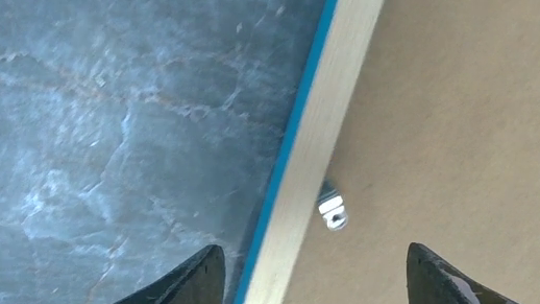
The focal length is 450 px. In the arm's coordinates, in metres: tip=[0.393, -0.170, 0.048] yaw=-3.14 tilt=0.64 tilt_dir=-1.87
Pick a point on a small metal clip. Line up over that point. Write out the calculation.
Small metal clip: pixel (333, 209)
Spot straight below the gripper: (295, 223)
Error right in the image ≈ 0.015 m
Error up in the image ≈ 0.006 m
Image right, in the arm's axes = (cos(yaw), sin(yaw)) = (cos(-3.14), sin(-3.14)) = (-1.000, -0.002)
Image up, in the arm's axes = (-sin(yaw), cos(yaw)) = (0.002, -1.000)
Move = error right * image right + error up * image up = 0.015 * (-1.000, -0.002) + 0.006 * (0.002, -1.000) = (-0.015, -0.006) m
Target = tip + move = (0.393, -0.170) + (-0.015, -0.006) = (0.378, -0.176) m
Distance to move = sqrt((-0.015)^2 + (-0.006)^2) = 0.016 m
Already lined up (within 0.02 m)? 0.016 < 0.02, so yes
